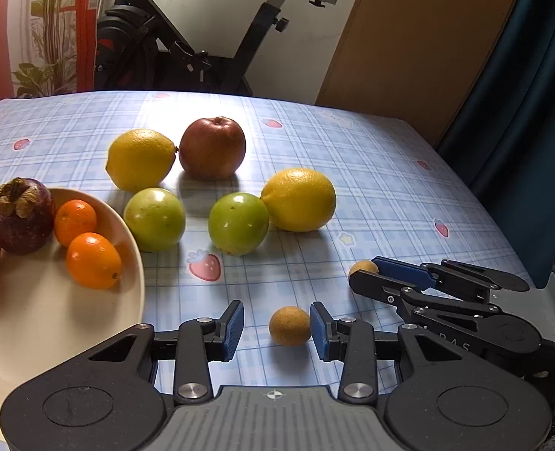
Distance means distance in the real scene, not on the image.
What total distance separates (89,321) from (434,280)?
25.6 centimetres

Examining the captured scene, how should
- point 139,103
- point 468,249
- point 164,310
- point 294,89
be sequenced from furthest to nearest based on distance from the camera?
point 294,89, point 139,103, point 468,249, point 164,310

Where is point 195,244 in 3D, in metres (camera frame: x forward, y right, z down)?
(0.218, -0.065, 0.015)

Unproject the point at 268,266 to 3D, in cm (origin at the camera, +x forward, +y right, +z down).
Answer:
(22.2, -0.7, 3.2)

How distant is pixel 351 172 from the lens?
1.137 ft

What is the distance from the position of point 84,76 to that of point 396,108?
1075mm

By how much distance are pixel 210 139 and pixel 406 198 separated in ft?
0.848

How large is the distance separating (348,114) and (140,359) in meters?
0.529

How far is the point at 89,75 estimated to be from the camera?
795 millimetres

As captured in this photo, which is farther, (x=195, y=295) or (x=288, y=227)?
(x=288, y=227)

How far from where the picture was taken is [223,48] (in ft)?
3.510

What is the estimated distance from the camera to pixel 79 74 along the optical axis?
0.740 m

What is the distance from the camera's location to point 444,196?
387 millimetres

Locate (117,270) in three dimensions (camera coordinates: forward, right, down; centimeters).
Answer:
(15.8, -10.3, 2.8)

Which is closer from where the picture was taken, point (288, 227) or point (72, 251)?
point (72, 251)

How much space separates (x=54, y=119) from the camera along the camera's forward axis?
282 mm

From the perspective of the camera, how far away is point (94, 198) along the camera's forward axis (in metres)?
0.181

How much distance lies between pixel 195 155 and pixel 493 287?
0.889ft

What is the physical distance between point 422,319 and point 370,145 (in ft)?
1.120

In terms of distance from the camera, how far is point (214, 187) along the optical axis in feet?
0.872

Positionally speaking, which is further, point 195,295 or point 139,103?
point 139,103

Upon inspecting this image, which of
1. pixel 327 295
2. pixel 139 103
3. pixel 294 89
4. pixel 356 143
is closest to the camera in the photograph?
pixel 327 295

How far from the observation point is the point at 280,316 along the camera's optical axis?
6.76 inches
